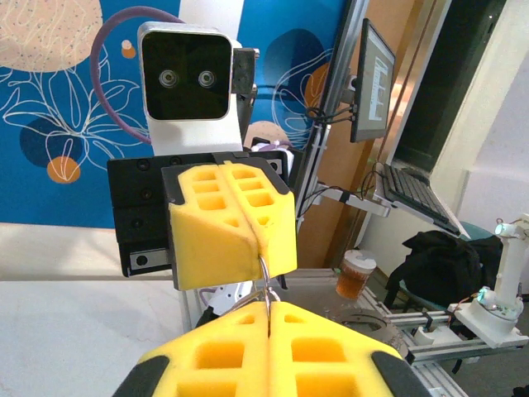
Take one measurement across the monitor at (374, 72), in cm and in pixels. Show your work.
Actual size: about 22.1 cm
Opposite edges: (366, 139), (379, 35)
Size in the image = sqrt((379 - 366)^2 + (139 - 35)^2) = 105 px
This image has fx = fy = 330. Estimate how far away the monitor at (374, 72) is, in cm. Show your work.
Distance from the camera = focal length * actual size / size in the image = 330 * 22.1 / 105 = 69.5 cm
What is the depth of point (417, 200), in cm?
62.2
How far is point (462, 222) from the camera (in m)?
2.14
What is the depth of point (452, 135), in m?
2.29
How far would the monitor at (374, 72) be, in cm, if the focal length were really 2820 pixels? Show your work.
Distance from the camera = focal length * actual size / size in the image = 2820 * 22.1 / 105 = 593.5 cm
